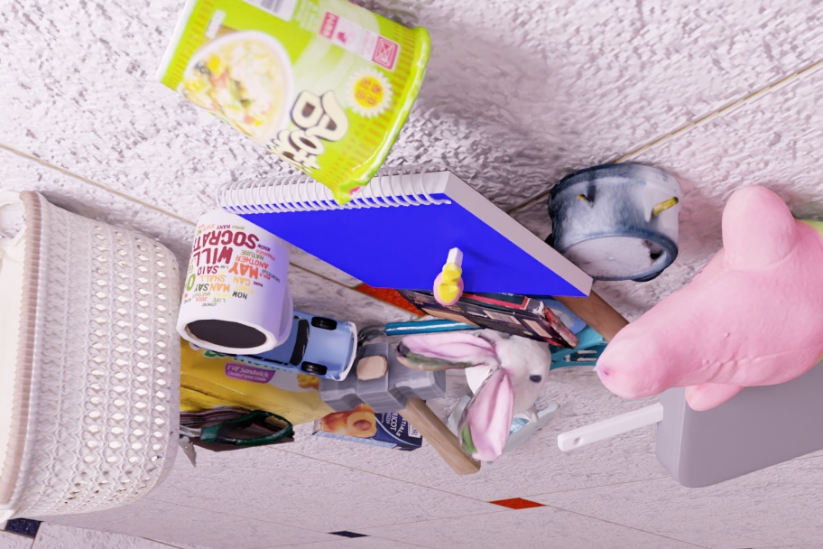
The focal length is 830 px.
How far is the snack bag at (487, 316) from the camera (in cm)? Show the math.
Edge pixels: (397, 291), (575, 334)
Physical size: about 14.9 cm
Size in pixels = sqrt((575 - 397)^2 + (334 - 291)^2) = 183 px
Distance from the camera = focal length * physical size / size in pixels = 830 * 14.9 / 183 = 67.6 cm
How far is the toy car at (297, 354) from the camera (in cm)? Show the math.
Edge pixels: (232, 356), (346, 376)
Physical size: about 10.8 cm
Size in pixels = sqrt((346 - 232)^2 + (376 - 356)^2) = 116 px
Distance from the camera = focal length * physical size / size in pixels = 830 * 10.8 / 116 = 77.3 cm
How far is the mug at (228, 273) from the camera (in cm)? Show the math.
Edge pixels: (235, 214), (235, 354)
Physical size: about 11.0 cm
Size in pixels = 354 - 214 = 140 px
Distance from the camera = focal length * physical size / size in pixels = 830 * 11.0 / 140 = 65.2 cm
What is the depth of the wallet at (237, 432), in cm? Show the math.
Edge pixels: (180, 433), (292, 425)
Physical size: about 12.4 cm
Size in pixels = sqrt((292 - 180)^2 + (433 - 425)^2) = 112 px
Distance from the camera = focal length * physical size / size in pixels = 830 * 12.4 / 112 = 91.9 cm
